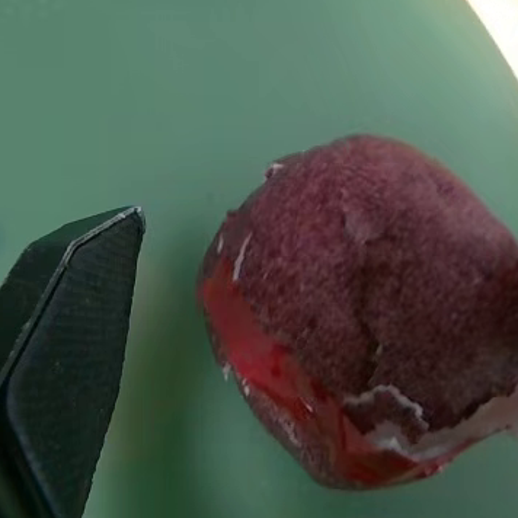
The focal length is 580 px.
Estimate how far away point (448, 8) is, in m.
0.225
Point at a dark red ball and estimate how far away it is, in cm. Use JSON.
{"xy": [373, 306], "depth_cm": 8.9}
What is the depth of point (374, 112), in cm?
17.9
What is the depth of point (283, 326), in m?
0.090
